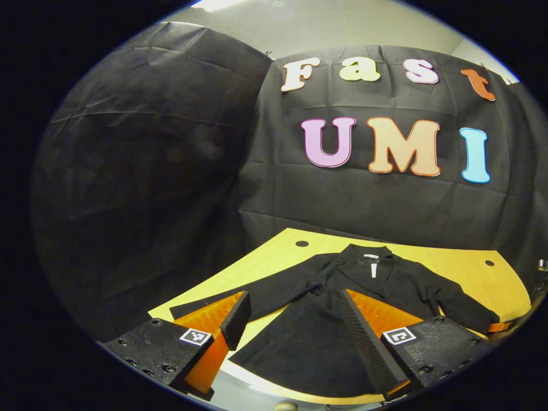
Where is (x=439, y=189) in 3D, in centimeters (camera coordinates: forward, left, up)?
(52.9, -70.3, 8.2)

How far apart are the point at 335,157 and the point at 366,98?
387 mm

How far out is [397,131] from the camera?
1.923 feet

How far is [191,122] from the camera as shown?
0.651 metres

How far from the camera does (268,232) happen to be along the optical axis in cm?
108.4

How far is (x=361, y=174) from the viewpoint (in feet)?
2.438

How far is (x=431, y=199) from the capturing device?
559mm

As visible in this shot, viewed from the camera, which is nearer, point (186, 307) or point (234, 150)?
point (186, 307)

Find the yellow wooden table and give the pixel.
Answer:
(463,268)

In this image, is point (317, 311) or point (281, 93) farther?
point (281, 93)

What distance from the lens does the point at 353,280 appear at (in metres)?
0.400

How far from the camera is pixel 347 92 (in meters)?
0.681

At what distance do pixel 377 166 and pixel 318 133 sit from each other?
350 millimetres

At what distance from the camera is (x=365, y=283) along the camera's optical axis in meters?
0.380

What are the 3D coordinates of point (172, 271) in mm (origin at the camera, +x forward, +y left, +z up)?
(668, 464, -326)

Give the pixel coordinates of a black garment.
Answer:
[331, 320]

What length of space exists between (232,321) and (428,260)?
64.1 centimetres

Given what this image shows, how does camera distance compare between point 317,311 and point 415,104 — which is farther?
point 415,104

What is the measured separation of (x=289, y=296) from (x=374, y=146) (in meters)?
0.740
